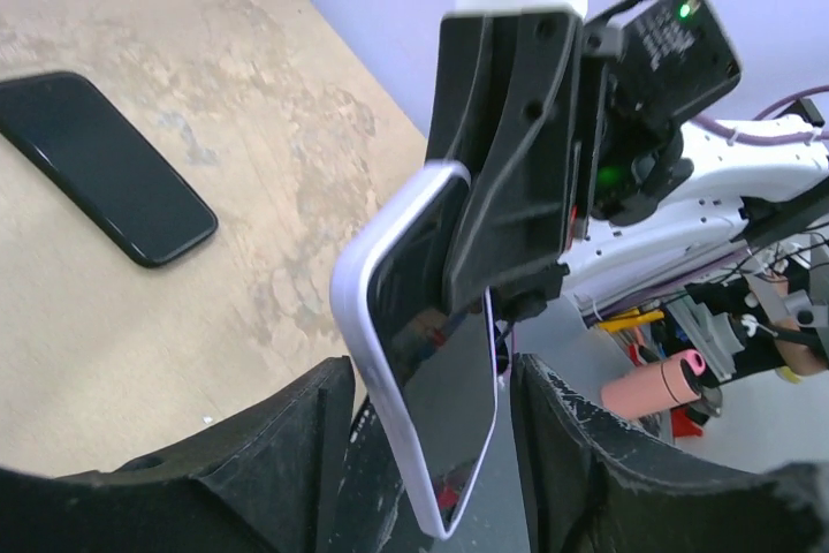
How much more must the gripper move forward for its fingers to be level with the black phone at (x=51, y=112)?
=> approximately 23.0cm
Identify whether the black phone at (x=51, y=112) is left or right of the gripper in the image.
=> left
